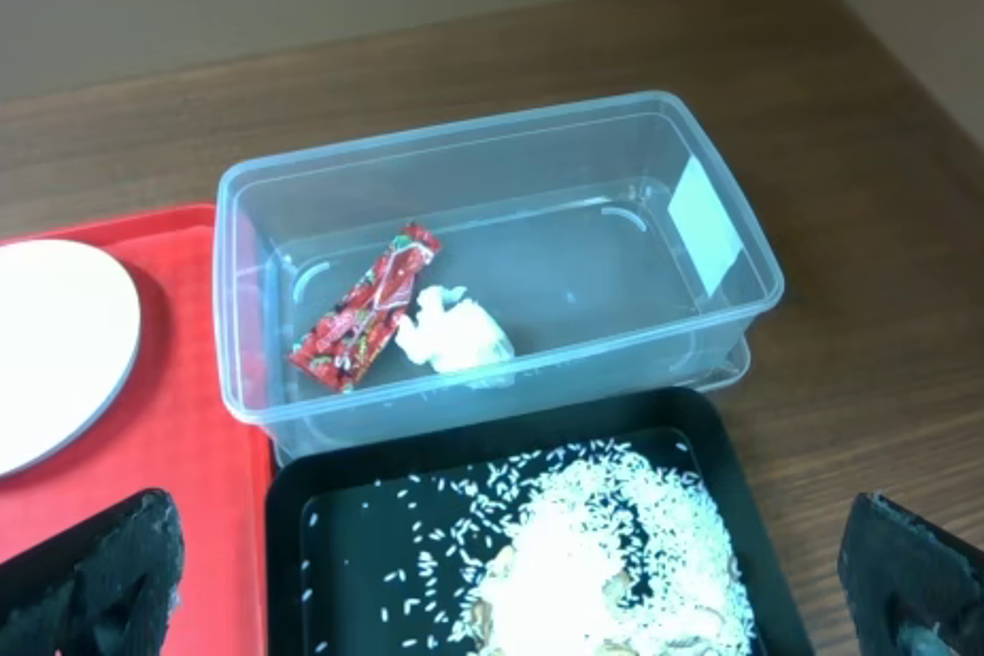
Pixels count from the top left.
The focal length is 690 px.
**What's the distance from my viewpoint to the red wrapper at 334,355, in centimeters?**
I'd say 45.5 centimeters.

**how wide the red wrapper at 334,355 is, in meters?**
Approximately 0.045 meters.

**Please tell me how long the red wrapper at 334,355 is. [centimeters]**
Estimated 12.9 centimeters.

